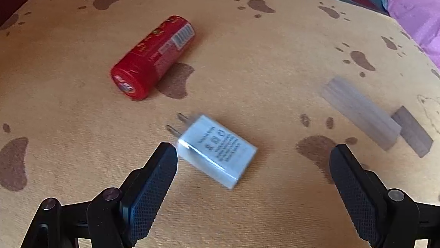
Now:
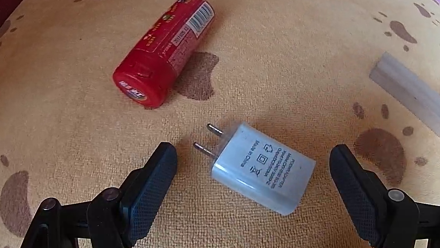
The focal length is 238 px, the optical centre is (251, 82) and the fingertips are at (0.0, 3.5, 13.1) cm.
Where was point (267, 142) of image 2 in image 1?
[221, 129]
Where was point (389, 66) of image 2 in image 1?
[340, 87]
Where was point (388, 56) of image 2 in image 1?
[341, 79]
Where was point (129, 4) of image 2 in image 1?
[125, 17]
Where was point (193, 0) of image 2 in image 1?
[179, 21]
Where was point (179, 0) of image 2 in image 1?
[167, 19]
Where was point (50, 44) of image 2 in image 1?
[55, 42]
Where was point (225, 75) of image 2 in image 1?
[197, 82]
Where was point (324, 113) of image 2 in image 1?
[274, 118]
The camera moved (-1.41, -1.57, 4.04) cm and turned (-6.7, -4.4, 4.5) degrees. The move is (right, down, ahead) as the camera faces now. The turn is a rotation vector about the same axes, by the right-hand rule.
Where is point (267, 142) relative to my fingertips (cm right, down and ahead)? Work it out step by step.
In image 1: (221, 129)
Lens distortion: small
With the camera's turn undone = (221, 129) rotated by (6.7, 4.4, -4.5) degrees = (242, 102)
Disparity in y = 102 − 142 = -40 px
Pixels from centre = 102 − 82 = 20 px
Depth = (focal length × move down − pixels from centre × move ahead) / disparity = (238 × (-1.57) − 20 × 4.04) / (-40) = (-373.66 − 80.8) / (-40) = -454.46 / (-40) = 11.4 cm
Right of the camera = (x − centre x) × depth / focal length = (267 − 251) × 11.4 / 238 = 0.8 cm
Down from the camera = (y − centre y) × depth / focal length = (142 − 82) × 11.4 / 238 = 2.9 cm
Offset = (right, down, depth) − fingertips = (0.8, 2.9, 11.4) − (0.0, 3.5, 13.1) = (0.8, -0.6, -1.7) cm
Would the fingertips close on that exact spot? yes
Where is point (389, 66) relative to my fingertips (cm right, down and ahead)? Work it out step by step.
In image 1: (340, 87)
Lens distortion: too large to triangulate
Depth ≈ 17.5 cm
Right of the camera ≈ 11.6 cm
Down from the camera ≈ -1.3 cm
Offset = (right, down, depth) − fingertips = (11.6, -1.3, 17.5) − (0.0, 3.5, 13.1) = (11.6, -4.8, 4.4) cm
Would the fingertips close on that exact spot? no
